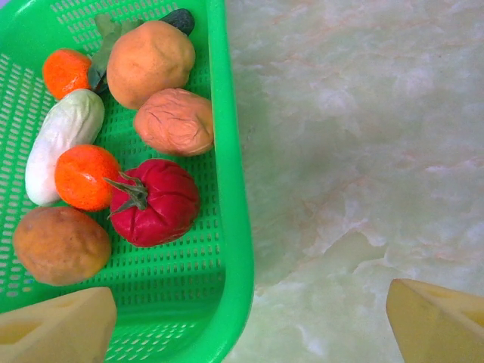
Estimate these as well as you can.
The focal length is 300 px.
The z-distance from the camera to the tomato at (155,203) is twenty-two centimetres.
With respect to the gripper tips, the lateral displacement of the tomato at (155,203) is seven centimetres to the left.
